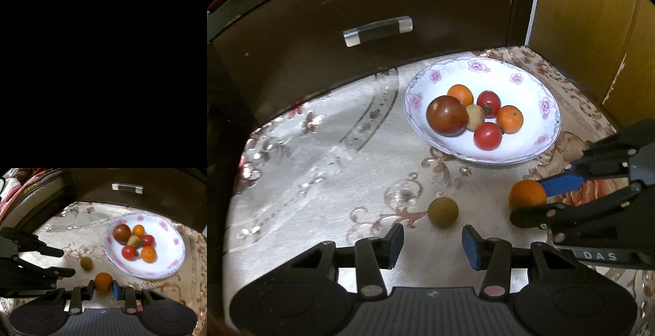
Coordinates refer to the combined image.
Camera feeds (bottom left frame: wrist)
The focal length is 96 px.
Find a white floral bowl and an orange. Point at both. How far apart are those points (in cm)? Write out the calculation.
White floral bowl: pixel (173, 266), depth ≈ 13.9 cm
Orange: pixel (103, 282), depth ≈ 12.4 cm
Gap in the image plane ≈ 12.7 cm
Depth gap = 13.9 − 12.4 = 1.5 cm
Straight-line distance = √(gap in the image plane² + depth gap²) = √(12.7² + 1.5²) = 12.8 cm
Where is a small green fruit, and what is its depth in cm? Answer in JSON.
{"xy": [86, 263], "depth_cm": 18.5}
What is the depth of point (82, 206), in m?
0.328
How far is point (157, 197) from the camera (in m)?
0.196
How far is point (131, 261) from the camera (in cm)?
18.1
